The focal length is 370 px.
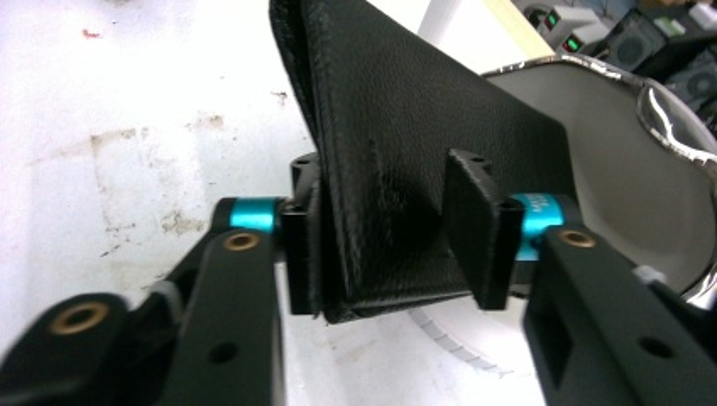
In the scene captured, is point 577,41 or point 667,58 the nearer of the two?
point 667,58

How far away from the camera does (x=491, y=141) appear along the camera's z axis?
161mm

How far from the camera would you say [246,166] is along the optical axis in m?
0.228

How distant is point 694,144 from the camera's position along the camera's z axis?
14.5 cm

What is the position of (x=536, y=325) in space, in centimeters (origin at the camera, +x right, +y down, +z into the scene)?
(3.7, 2.6, 7.6)

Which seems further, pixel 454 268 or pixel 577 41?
pixel 577 41

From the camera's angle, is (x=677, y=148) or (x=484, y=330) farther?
(x=484, y=330)

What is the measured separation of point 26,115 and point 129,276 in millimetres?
121

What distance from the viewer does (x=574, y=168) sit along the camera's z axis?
203mm

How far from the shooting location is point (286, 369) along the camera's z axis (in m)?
0.178

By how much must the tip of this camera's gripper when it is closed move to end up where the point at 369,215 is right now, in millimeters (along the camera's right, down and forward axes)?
(-6, -3, -18)

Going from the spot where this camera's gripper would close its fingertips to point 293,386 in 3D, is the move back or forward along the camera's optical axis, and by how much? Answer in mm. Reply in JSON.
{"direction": "forward", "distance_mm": 62}

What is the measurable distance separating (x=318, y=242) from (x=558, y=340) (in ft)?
0.173

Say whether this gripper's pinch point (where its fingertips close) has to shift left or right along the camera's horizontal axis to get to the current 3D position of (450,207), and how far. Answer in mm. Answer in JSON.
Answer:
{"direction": "right", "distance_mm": 19}

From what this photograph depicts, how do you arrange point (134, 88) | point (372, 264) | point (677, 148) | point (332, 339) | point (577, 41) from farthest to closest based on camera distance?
point (577, 41)
point (134, 88)
point (332, 339)
point (677, 148)
point (372, 264)

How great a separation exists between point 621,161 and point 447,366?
135 millimetres

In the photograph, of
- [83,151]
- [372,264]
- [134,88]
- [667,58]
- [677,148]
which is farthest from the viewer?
[667,58]

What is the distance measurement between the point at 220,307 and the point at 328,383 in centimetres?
14.1

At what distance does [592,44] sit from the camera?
4.517 feet

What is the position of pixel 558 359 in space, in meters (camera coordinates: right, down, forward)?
(0.037, 0.029, 0.068)

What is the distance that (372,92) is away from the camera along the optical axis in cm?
10.9

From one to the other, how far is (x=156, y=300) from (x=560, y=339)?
0.242 feet

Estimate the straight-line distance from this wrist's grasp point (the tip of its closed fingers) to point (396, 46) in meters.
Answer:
0.064

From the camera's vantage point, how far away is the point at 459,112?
147 millimetres

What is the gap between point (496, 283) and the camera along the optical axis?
87 mm

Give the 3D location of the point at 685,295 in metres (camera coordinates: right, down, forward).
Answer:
(0.121, 0.034, 0.134)

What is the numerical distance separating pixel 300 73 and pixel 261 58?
0.199m
